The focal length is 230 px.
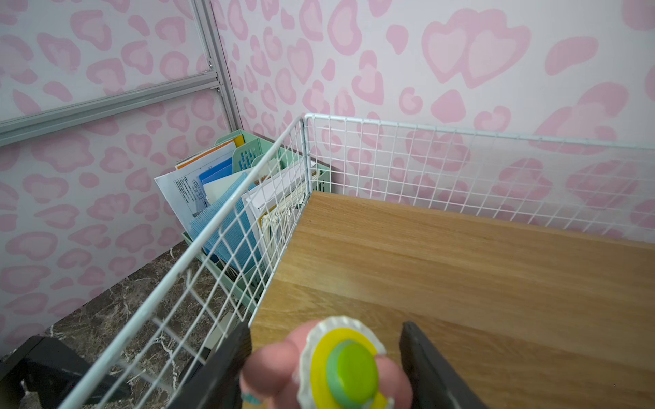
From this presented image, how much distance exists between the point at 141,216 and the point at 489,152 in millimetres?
831

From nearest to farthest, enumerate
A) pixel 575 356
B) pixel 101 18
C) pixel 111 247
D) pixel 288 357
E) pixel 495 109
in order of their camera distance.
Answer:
pixel 288 357, pixel 575 356, pixel 495 109, pixel 101 18, pixel 111 247

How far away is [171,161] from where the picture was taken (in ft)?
2.143

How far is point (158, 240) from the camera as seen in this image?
71.4cm

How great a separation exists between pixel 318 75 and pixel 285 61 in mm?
93

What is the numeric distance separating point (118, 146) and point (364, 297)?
69.1cm

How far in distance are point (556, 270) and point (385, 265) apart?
116 millimetres

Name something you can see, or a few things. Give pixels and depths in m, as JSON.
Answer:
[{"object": "pink big-headed plastic figurine", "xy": [276, 367], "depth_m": 0.073}]

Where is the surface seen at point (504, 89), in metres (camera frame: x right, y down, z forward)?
(0.223, -0.135, 0.285)

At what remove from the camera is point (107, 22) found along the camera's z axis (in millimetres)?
460

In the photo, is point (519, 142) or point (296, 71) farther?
point (296, 71)

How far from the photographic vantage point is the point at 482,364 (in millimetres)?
118

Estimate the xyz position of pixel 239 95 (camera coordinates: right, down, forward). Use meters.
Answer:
(-0.247, -0.294, 0.661)

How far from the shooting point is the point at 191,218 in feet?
1.925

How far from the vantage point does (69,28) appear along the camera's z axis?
42.9cm

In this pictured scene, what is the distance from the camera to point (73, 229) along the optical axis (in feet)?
1.809

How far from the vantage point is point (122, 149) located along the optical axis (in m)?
0.561

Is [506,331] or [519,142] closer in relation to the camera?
[506,331]
